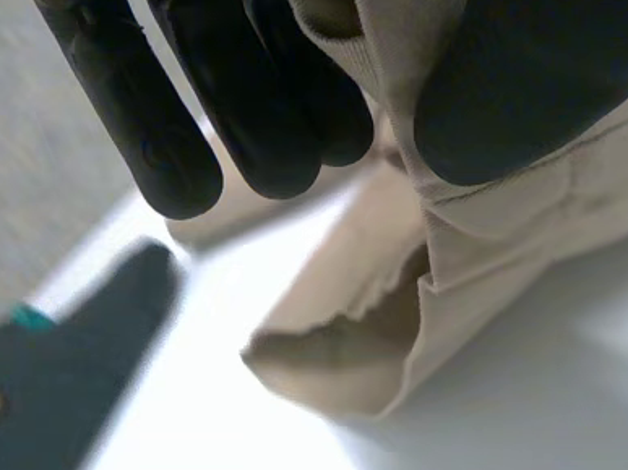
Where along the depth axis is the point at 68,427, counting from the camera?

Somewhere near 34.8 cm.

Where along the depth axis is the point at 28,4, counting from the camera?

Somewhere near 62.1 cm.

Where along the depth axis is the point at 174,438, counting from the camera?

Somewhere near 31.6 cm.

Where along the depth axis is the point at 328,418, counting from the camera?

Somewhere near 25.4 cm.

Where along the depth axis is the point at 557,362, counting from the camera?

Somewhere near 20.2 cm.

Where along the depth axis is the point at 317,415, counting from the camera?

Somewhere near 25.9 cm.

